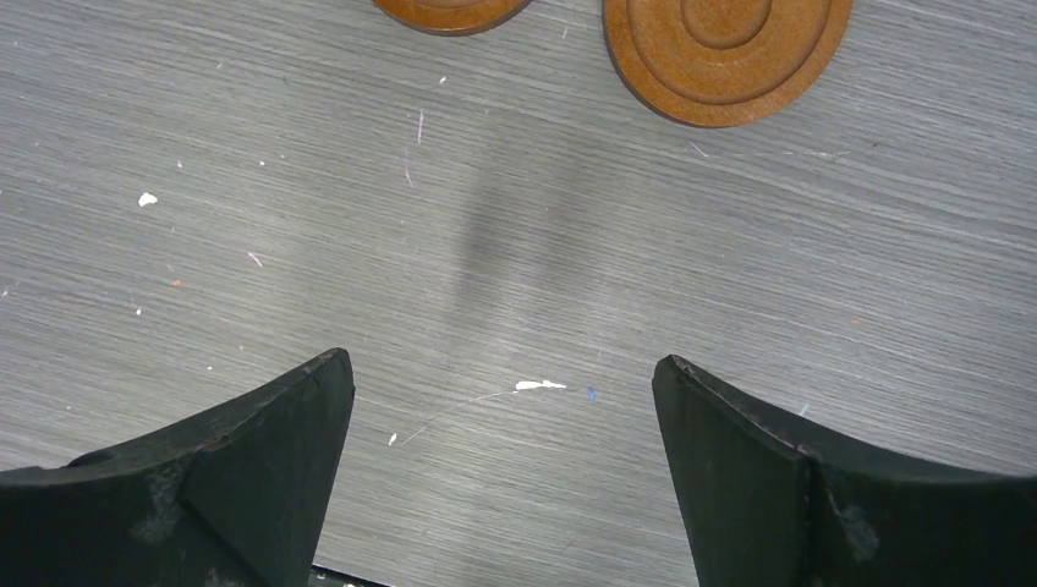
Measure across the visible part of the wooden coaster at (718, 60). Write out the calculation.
True size: about 9.7 cm
Edges: (614, 63), (826, 63)
Apparent size = 826 - 614 = 212 px
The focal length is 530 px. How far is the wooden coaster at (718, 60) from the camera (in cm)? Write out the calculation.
Depth = focal length * true size / apparent size = 530 * 9.7 / 212 = 24.2 cm
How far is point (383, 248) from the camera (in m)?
0.28
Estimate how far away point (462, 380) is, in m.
0.29
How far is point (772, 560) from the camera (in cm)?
8.2
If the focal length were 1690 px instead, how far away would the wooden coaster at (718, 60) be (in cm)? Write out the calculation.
Depth = focal length * true size / apparent size = 1690 * 9.7 / 212 = 77.3 cm
